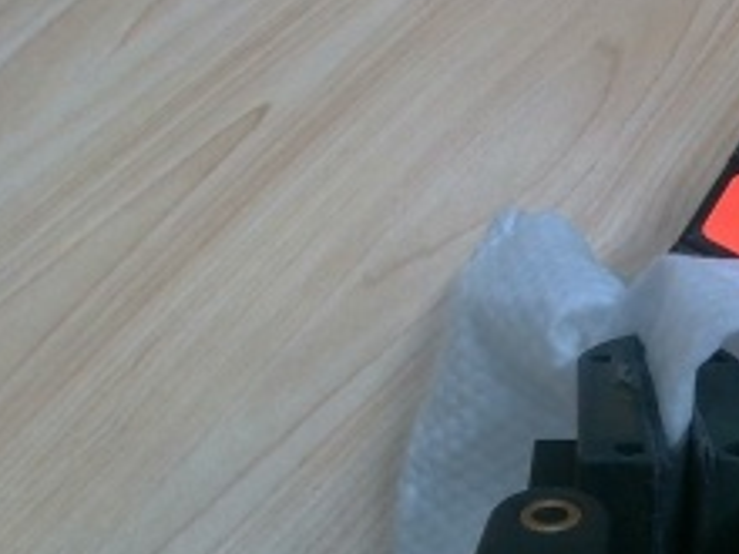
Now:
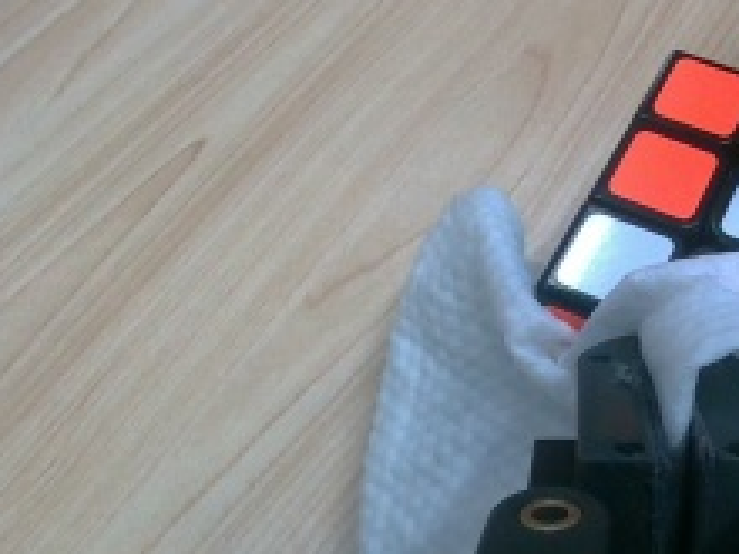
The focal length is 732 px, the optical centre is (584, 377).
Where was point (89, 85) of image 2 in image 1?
[153, 38]
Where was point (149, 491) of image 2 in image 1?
[201, 458]
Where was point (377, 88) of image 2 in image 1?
[446, 68]
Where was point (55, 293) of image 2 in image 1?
[112, 249]
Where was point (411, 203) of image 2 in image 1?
[474, 188]
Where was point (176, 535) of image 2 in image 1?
[226, 504]
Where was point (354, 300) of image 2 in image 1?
[413, 282]
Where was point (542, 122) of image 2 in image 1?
[610, 118]
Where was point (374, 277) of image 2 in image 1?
[434, 260]
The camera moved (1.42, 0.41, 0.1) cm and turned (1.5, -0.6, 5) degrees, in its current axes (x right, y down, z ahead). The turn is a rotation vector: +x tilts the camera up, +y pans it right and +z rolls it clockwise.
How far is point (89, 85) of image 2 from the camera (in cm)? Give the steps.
Same point in image 1: (153, 38)
Lens distortion: small
Corrected for the turn = (153, 38) rotated by (-1.5, 0.6, -5) degrees = (141, 101)
Shift in x = 141 − 89 = 52 px
Pixels from centre = 141 − 584 = -443 px
Depth = (focal length × move right − pixels from centre × move ahead) / shift = (732 × 1.42 − (-443) × 0.1) / 52 = (1039.44 − (-44.3)) / 52 = 1083.74 / 52 = 20.8 cm
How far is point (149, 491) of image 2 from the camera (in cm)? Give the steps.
Same point in image 1: (201, 458)
Lens distortion: small
Corrected for the turn = (201, 458) rotated by (-1.5, 0.6, -5) degrees = (219, 510)
Shift in x = 219 − 149 = 70 px
Pixels from centre = 219 − 584 = -365 px
Depth = (focal length × move right − pixels from centre × move ahead) / shift = (732 × 1.42 − (-365) × 0.1) / 70 = (1039.44 − (-36.5)) / 70 = 1075.94 / 70 = 15.4 cm
